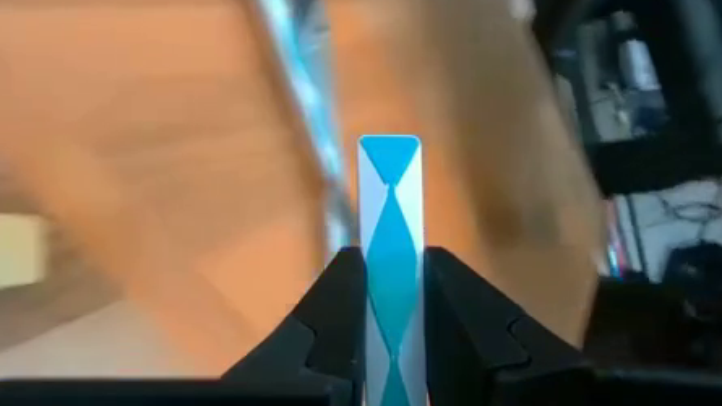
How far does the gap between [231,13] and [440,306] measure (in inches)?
5.97

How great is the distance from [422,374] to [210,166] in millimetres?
118

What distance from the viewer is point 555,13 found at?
0.25 meters

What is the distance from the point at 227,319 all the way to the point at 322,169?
0.07 meters

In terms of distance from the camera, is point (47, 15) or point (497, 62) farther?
point (497, 62)

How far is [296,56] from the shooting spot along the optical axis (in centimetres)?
19.8

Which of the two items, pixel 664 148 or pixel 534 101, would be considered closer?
pixel 534 101

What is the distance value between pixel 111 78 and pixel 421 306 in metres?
0.12

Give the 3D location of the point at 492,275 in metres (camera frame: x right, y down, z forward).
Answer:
(0.068, 0.038, 0.279)

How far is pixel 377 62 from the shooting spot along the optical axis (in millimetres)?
248

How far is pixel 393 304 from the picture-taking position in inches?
3.60

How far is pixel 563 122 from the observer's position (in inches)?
9.95

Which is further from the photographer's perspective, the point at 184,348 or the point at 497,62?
the point at 497,62

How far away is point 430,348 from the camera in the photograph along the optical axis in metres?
0.09

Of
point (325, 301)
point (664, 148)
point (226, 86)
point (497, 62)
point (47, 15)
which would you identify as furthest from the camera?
point (664, 148)

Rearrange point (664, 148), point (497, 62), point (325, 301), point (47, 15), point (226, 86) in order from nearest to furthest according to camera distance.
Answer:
point (325, 301) < point (47, 15) < point (226, 86) < point (497, 62) < point (664, 148)

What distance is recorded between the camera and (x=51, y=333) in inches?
5.40

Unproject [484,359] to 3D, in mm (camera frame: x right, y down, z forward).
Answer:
(15, 19, 66)

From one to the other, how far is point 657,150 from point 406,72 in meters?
0.48

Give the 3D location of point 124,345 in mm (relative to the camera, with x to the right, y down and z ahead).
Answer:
(-70, 42, 151)

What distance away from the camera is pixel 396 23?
24.8 cm

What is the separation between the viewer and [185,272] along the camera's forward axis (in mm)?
169
